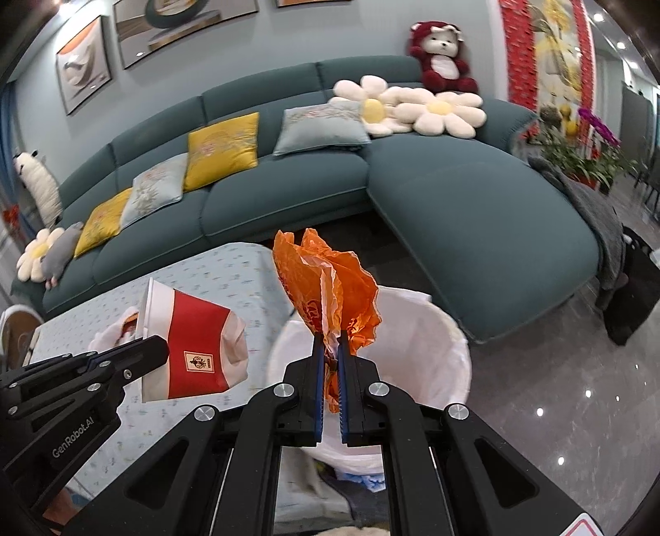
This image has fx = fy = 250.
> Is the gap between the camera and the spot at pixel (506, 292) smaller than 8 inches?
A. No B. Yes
A.
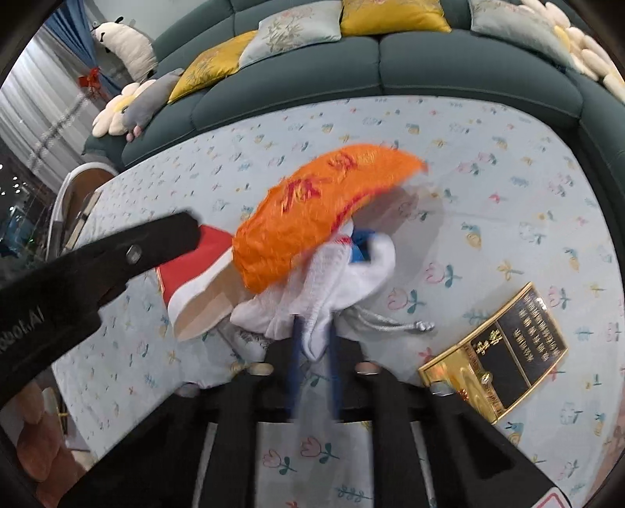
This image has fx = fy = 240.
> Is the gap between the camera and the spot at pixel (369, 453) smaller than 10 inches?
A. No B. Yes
B.
